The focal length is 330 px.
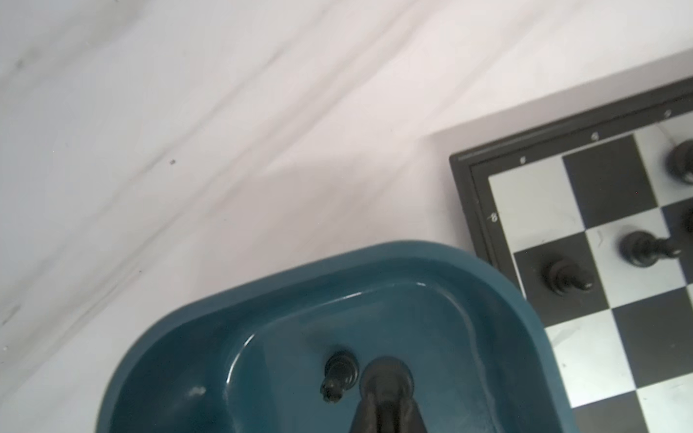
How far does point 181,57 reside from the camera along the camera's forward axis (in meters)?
0.213

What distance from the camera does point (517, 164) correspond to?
5.92 inches

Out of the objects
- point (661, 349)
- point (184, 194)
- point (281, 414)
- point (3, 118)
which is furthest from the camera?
point (3, 118)

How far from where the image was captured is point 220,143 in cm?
20.3

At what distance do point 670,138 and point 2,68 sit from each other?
377mm

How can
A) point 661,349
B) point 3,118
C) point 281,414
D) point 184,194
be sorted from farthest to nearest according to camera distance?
1. point 3,118
2. point 184,194
3. point 281,414
4. point 661,349

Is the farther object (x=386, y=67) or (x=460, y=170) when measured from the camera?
(x=386, y=67)

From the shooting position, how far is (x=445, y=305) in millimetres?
163

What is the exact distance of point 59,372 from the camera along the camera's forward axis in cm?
20.6

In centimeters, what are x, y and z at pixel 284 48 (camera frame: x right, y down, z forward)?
(-3.5, -9.1, 20.2)

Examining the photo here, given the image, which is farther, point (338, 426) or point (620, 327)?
point (338, 426)

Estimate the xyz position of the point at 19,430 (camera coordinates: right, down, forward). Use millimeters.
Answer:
(-183, 114, 206)

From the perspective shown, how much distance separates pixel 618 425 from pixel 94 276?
0.283 m

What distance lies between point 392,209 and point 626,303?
120 millimetres

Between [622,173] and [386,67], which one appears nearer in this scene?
[622,173]

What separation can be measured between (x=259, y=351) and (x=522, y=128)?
0.594 ft

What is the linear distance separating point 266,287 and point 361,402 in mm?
50

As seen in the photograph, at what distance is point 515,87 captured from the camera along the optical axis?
0.174m

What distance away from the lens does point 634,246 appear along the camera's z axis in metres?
0.131

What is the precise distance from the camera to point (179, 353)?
142 mm

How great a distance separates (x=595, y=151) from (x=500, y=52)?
0.073m

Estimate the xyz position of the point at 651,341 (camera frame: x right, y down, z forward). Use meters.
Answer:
(0.139, 0.053, 0.131)

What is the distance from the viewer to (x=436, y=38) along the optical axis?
0.608 ft
